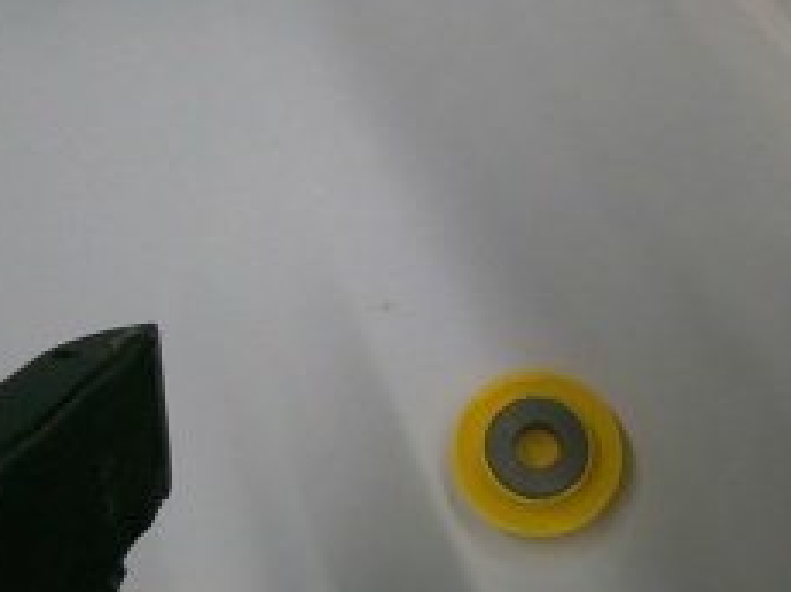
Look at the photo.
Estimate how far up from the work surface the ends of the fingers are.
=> 0.032m
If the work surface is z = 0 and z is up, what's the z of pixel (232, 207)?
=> 0.000m
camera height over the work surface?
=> 0.135m
